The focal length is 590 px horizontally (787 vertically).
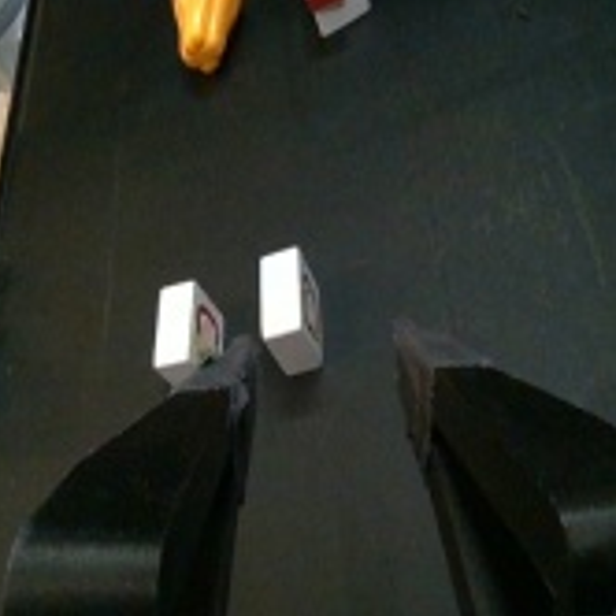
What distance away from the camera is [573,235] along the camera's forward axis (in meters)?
0.30

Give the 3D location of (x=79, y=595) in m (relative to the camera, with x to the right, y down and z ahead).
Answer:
(-0.024, 0.023, 0.061)

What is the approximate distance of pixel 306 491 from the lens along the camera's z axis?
30.9 cm

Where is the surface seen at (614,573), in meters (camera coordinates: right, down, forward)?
(0.032, 0.021, 0.061)

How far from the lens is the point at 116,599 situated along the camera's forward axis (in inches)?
2.40

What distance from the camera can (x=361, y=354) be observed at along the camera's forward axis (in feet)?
1.06

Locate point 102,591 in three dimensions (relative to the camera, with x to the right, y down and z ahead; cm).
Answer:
(-2.2, 2.2, 6.1)

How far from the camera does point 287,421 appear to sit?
12.84 inches

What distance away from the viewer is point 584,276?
292 mm

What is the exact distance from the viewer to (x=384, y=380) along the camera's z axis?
1.034ft

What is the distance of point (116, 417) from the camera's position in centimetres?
37.2

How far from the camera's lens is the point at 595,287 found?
0.946ft
